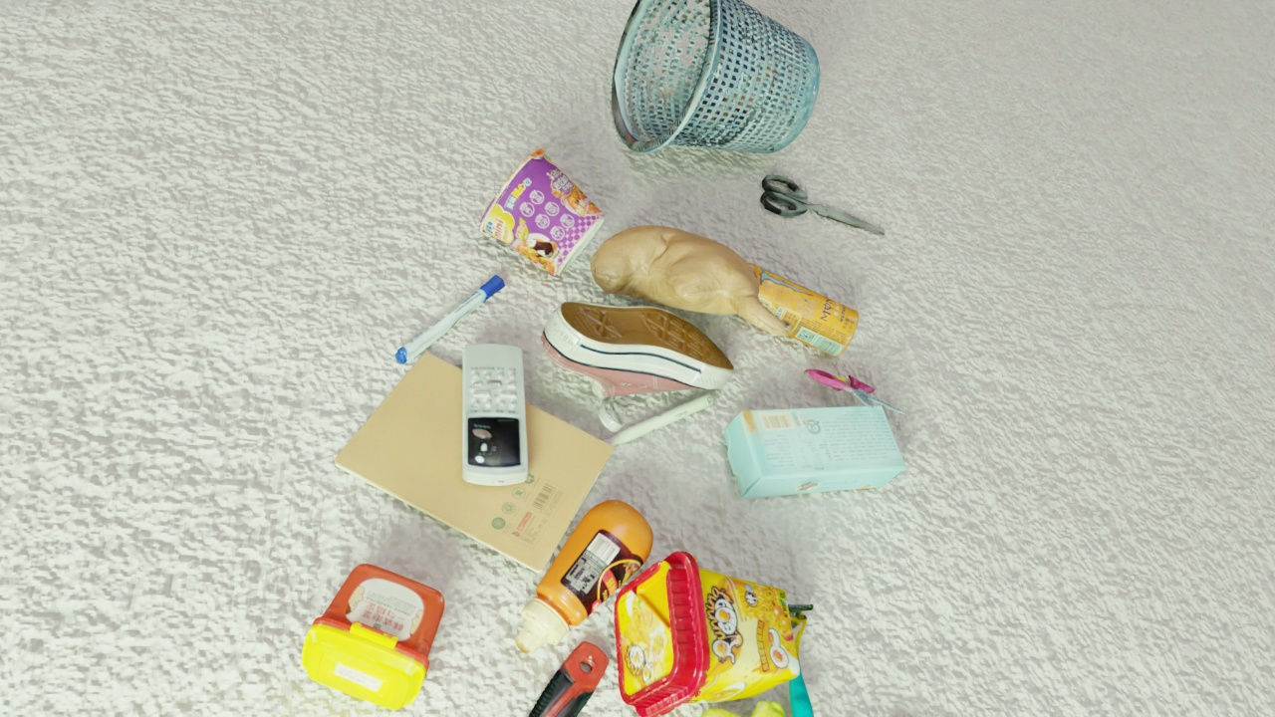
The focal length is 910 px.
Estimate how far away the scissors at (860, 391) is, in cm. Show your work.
Edges: (807, 369), (904, 412)
True size across the view ~ 11.2 cm
Size in the image = sqrt((904 - 807)**2 + (412 - 369)**2) = 106 px
Depth = focal length * true size / size in the image = 910 * 11.2 / 106 = 96.2 cm
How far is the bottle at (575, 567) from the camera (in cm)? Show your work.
Edges: (635, 508), (526, 652)
True size across the view ~ 15.3 cm
Size in the image = sqrt((635 - 526)**2 + (652 - 508)**2) = 181 px
Depth = focal length * true size / size in the image = 910 * 15.3 / 181 = 76.9 cm
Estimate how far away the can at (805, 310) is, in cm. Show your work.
Edges: (758, 292), (853, 335)
True size across the view ~ 11.7 cm
Size in the image = sqrt((853 - 758)**2 + (335 - 292)**2) = 104 px
Depth = focal length * true size / size in the image = 910 * 11.7 / 104 = 102.4 cm
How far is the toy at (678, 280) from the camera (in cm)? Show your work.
Edges: (590, 271), (784, 321)
True size across the view ~ 20.6 cm
Size in the image = sqrt((784 - 590)**2 + (321 - 271)**2) = 200 px
Depth = focal length * true size / size in the image = 910 * 20.6 / 200 = 93.7 cm
